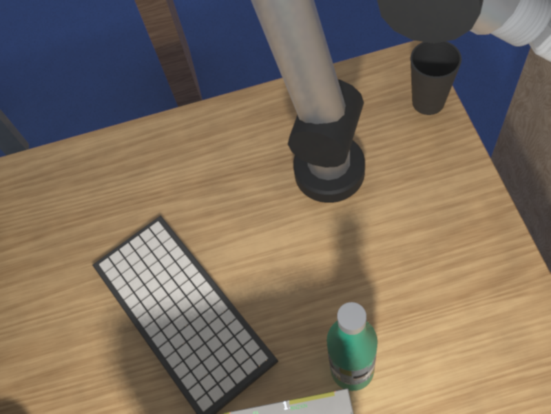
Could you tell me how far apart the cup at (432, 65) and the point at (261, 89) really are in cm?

The distance from the cup at (432, 65) to the point at (261, 89) is 29.6 centimetres.

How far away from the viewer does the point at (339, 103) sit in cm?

Along the camera's viewing axis, the point at (339, 103) is 82.0 centimetres out.

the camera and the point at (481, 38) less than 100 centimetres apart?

Nope.

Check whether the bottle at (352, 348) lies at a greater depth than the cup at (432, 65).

Nope.

